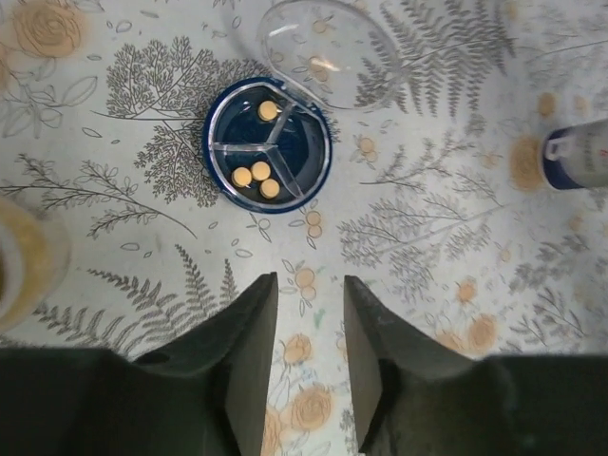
I want to know how far the spot at pixel (459, 360) is from the camera. Report lengths in m.
About 0.073 meters
Which is the far one, the spot at pixel (340, 312) or the spot at pixel (118, 313)?
The spot at pixel (340, 312)
What distance is the spot at pixel (179, 396) from the camera at, in m?
About 0.047 meters
